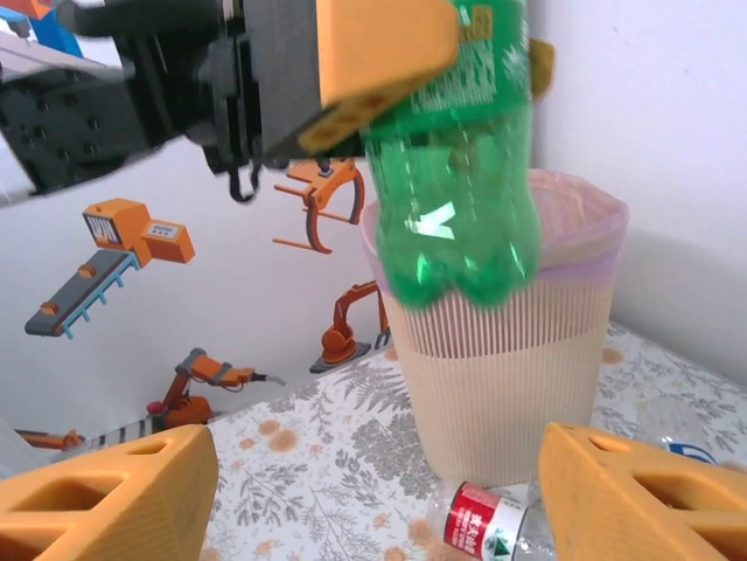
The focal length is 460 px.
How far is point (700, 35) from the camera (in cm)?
56.5
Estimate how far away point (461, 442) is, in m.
0.490
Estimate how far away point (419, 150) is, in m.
0.147
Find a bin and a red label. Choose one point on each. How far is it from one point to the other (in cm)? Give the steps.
Bin: pixel (491, 374), depth: about 43.6 cm
Red label: pixel (473, 505), depth: about 43.6 cm
Gap in the image plane: about 12.6 cm
Depth gap = 43.6 - 43.6 = 0.0 cm
Total distance = sqrt(gap in the image plane^2 + depth gap^2) = sqrt(12.6^2 + 0.0^2) = 12.6 cm
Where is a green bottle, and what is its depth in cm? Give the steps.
Position in the image: (447, 152)
Opposite edges: (369, 160), (529, 149)
Size in pixels = sqrt((529 - 369)^2 + (160 - 149)^2) = 160 px
Physical size: about 5.3 cm
Distance = focal length * physical size / size in pixels = 460 * 5.3 / 160 = 15.2 cm
